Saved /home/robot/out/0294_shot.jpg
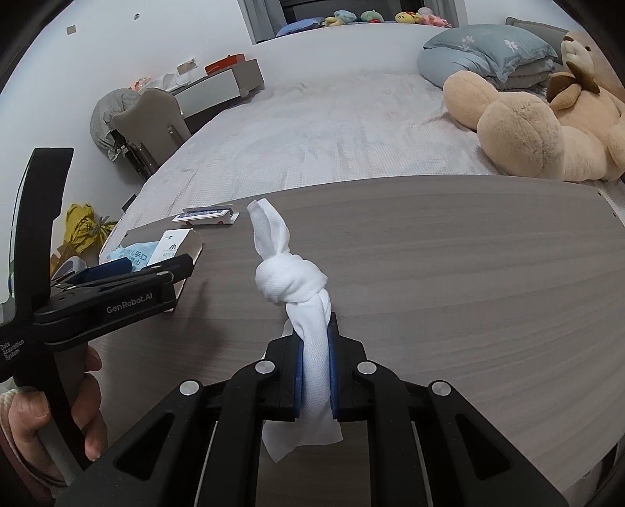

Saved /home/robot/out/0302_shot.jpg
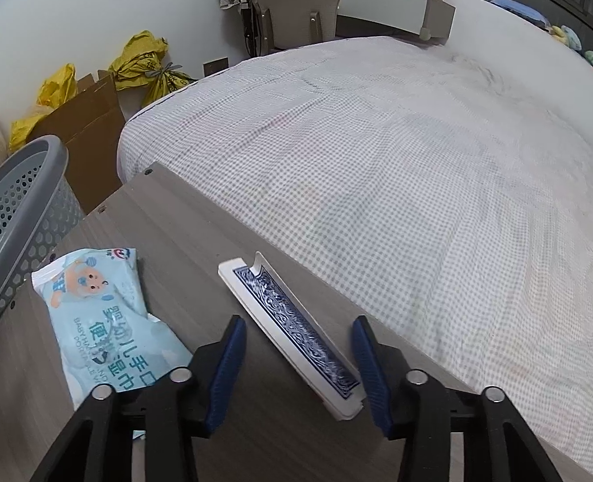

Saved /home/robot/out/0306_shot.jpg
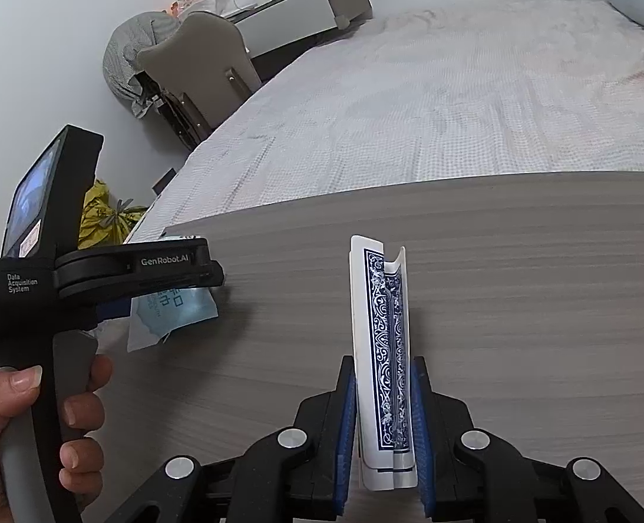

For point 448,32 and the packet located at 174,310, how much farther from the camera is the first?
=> 0.655 meters
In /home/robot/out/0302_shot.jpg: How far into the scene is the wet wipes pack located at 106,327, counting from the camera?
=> 0.088 meters
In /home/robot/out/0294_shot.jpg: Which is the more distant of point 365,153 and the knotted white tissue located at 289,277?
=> point 365,153
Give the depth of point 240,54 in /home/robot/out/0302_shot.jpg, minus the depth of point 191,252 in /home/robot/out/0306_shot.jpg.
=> 1.152 meters
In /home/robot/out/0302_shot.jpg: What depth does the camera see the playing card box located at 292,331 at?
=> 0.118 meters
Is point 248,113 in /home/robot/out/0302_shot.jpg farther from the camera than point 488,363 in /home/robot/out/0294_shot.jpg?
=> yes
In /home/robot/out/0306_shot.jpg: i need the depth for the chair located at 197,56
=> 1.090 meters
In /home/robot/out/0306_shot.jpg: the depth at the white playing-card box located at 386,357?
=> 0.117 meters
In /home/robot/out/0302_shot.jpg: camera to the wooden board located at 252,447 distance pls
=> 0.090 meters
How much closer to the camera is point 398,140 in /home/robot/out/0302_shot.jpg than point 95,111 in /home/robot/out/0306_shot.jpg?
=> 0.917 meters
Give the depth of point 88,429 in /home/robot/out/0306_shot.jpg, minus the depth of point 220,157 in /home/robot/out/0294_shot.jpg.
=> -0.483 meters
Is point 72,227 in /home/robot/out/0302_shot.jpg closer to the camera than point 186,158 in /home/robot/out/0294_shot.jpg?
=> yes
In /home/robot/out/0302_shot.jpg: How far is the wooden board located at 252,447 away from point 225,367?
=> 0.045 meters
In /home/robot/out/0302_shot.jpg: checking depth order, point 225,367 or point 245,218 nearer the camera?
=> point 225,367
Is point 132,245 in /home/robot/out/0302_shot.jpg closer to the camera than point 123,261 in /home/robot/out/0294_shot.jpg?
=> yes
